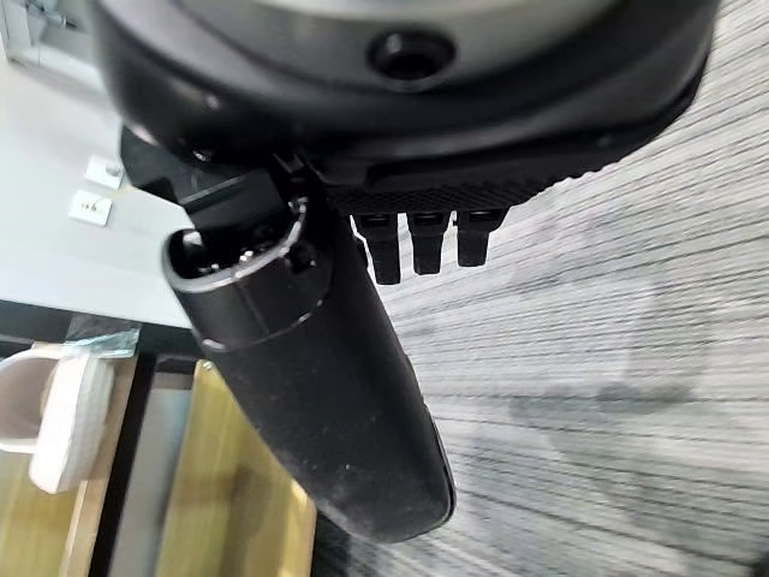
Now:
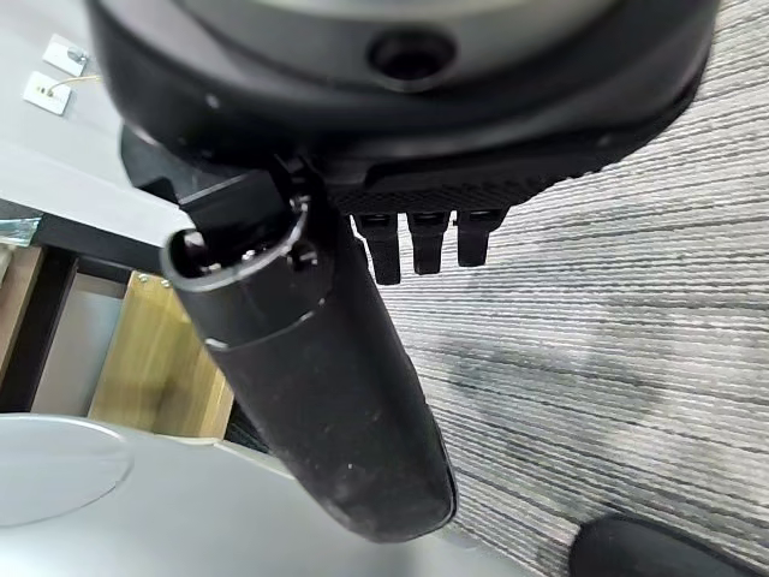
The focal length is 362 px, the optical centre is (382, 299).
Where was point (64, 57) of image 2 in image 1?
[103, 173]
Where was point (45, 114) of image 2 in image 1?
[91, 227]
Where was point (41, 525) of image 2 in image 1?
out of view
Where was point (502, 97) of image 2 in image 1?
on the gripper
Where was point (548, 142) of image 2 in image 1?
on the gripper
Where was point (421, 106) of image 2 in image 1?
on the gripper
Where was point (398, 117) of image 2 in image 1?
on the gripper
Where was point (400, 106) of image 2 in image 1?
on the gripper
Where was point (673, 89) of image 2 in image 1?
on the gripper
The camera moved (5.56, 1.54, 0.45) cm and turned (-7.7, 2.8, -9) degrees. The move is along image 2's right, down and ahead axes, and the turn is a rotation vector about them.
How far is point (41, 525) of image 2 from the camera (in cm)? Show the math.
Same point in image 1: out of view, so can't triangulate
Depth: about 8.4 cm
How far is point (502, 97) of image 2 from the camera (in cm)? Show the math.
Same point in image 1: it moves with the camera, so can't triangulate
Depth: about 4.7 cm
